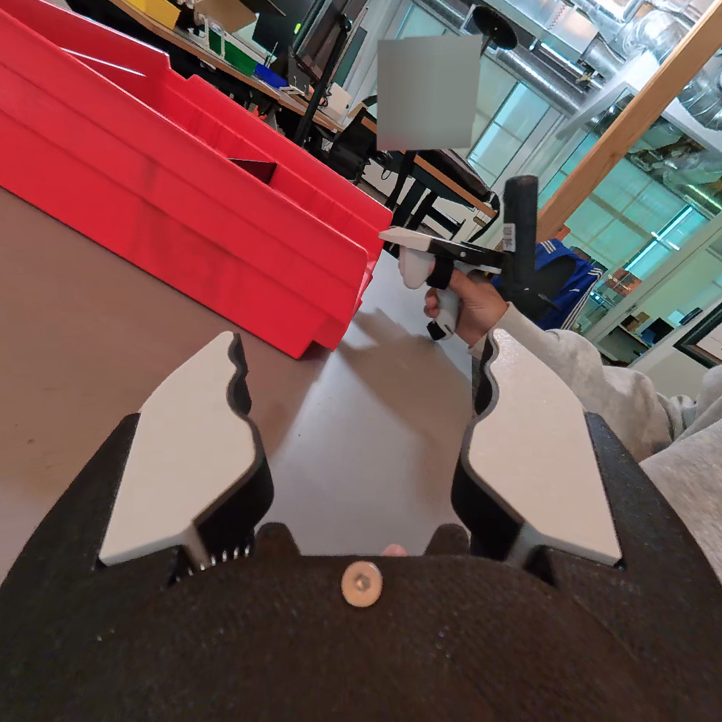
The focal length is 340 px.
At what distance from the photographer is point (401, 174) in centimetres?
157.4

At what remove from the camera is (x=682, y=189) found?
4257 mm

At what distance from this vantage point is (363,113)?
9.349 feet

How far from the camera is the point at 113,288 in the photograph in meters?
0.221

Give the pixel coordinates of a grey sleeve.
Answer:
(578, 384)

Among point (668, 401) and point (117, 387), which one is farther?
point (668, 401)

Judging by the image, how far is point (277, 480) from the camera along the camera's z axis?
7.23 inches

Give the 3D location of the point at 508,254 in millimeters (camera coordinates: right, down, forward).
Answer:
(164, -119, 374)

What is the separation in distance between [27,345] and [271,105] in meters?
3.478

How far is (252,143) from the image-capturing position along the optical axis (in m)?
0.361

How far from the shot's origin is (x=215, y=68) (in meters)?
2.150

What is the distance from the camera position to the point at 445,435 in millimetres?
302

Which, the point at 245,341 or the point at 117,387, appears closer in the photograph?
the point at 117,387

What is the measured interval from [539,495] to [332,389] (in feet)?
0.680

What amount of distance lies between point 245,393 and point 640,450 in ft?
1.371

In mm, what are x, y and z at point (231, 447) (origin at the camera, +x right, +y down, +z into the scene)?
(-29, 19, 77)

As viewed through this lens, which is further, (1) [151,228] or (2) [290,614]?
(1) [151,228]

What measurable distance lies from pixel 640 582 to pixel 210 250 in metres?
0.247
